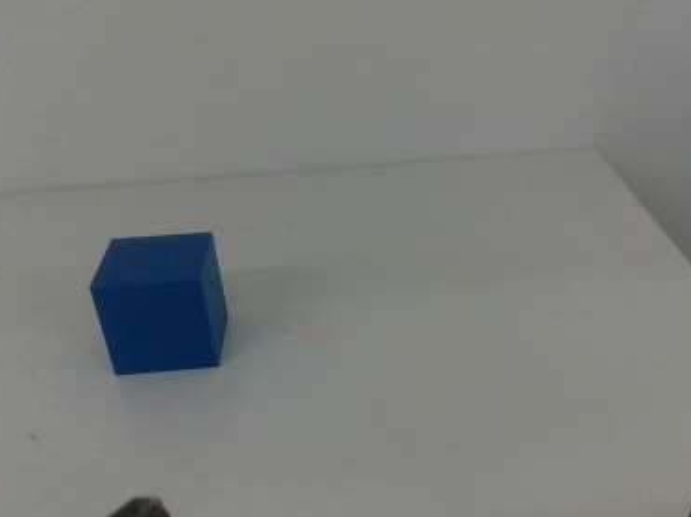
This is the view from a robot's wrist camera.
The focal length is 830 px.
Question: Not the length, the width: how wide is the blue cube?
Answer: ~2.4 inches.

